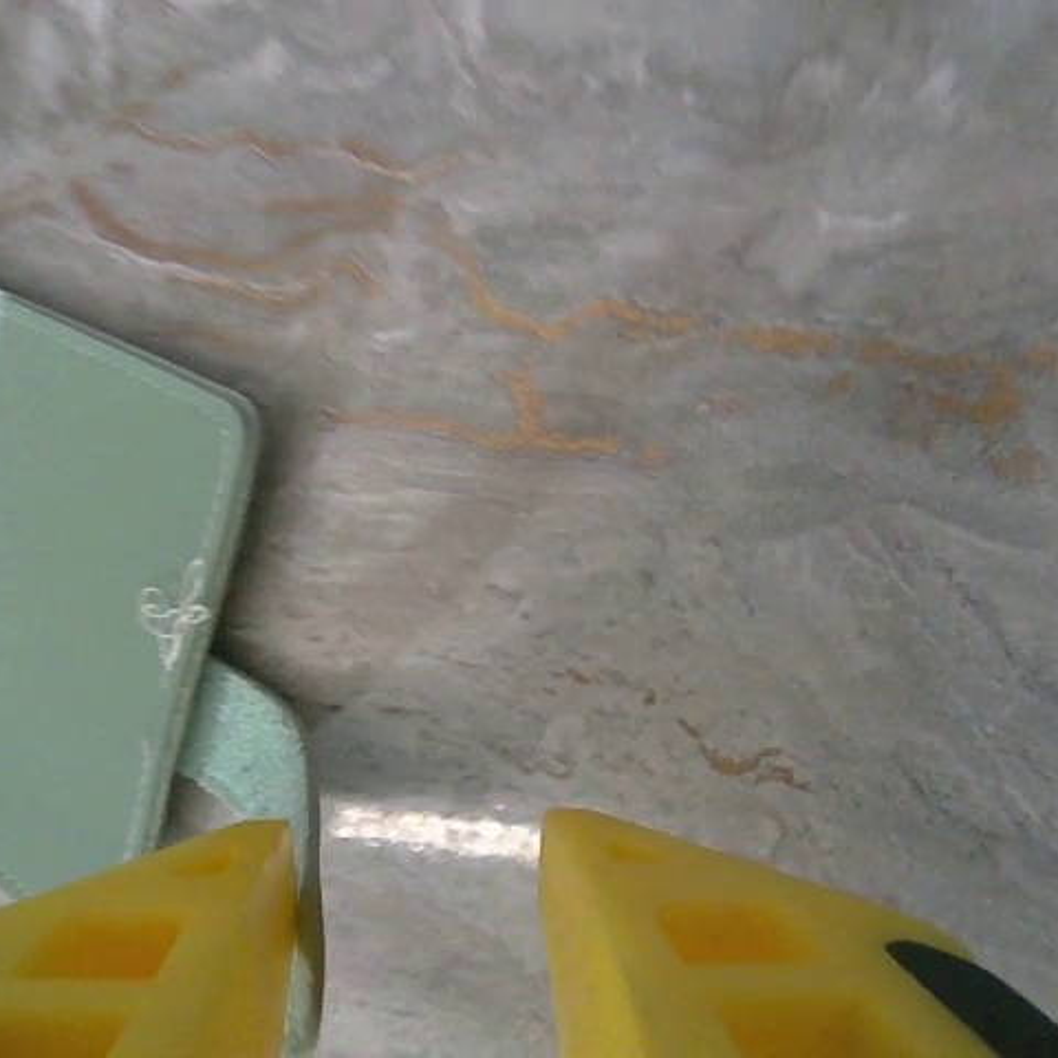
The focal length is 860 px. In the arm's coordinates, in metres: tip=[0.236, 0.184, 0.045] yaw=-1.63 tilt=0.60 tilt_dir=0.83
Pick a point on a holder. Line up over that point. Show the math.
Holder: at (65, 631)
Going straight down, the gripper lands at: (517, 770)
Gap right in the picture ≈ -0.076 m
Gap up in the picture ≈ 0.016 m
Picture right, in the arm's axes = (cos(yaw), sin(yaw)) = (cos(-1.63), sin(-1.63)) = (-0.059, -0.998)
Picture up, in the arm's axes = (-sin(yaw), cos(yaw)) = (0.998, -0.059)
Move = gap right · picture right + gap up · picture up = -0.076 · (-0.059, -0.998) + 0.016 · (0.998, -0.059) = (0.020, 0.075) m
Target = tip + move = (0.236, 0.184) + (0.020, 0.075) = (0.256, 0.259) m
Distance to move = √(0.020² + 0.075²) = 0.078 m
Lined up before moving (within 0.02 m)? 0.078 ≥ 0.02, so no
